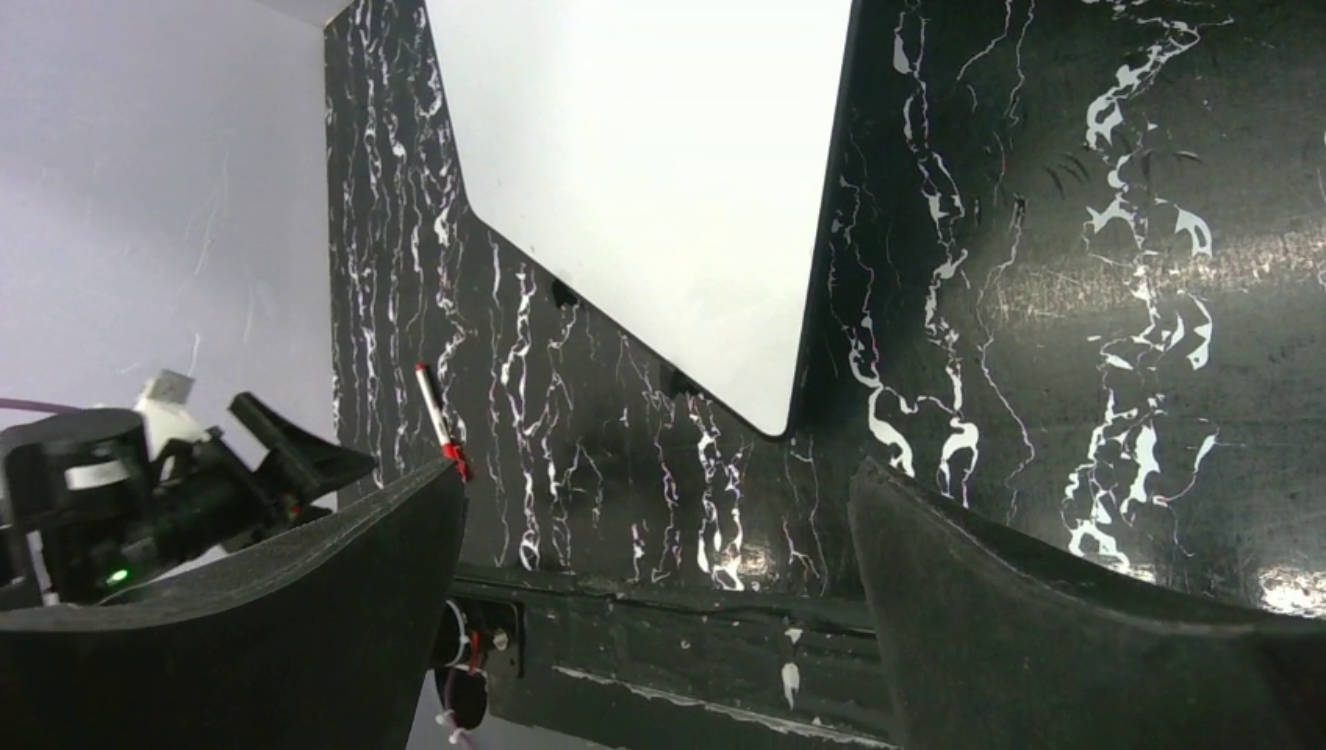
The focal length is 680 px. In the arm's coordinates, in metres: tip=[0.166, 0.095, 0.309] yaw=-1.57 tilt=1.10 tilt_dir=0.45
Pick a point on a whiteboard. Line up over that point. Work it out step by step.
Whiteboard: pixel (641, 110)
Where the gripper would land: (989, 433)
Error right in the image ≈ -0.150 m
Error up in the image ≈ 0.189 m
Image right, in the arm's axes = (cos(yaw), sin(yaw)) = (cos(-1.57), sin(-1.57)) = (0.001, -1.000)
Image up, in the arm's axes = (-sin(yaw), cos(yaw)) = (1.000, 0.001)
Move = error right · image right + error up · image up = -0.150 · (0.001, -1.000) + 0.189 · (1.000, 0.001) = (0.189, 0.150) m
New position = tip + move = (0.166, 0.095) + (0.189, 0.150) = (0.355, 0.245) m
Distance to move = √(0.189² + 0.150²) = 0.241 m
Lined up before moving (within 0.02 m)? 0.241 ≥ 0.02, so no
